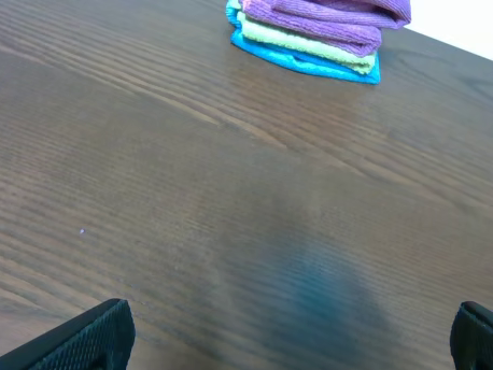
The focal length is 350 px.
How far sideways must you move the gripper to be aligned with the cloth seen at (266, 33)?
2.3 centimetres left.
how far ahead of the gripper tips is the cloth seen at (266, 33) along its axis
32.6 centimetres.
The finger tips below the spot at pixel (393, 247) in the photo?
Yes.
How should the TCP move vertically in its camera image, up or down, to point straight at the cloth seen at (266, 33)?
Up.
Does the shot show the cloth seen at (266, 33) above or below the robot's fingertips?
Above.
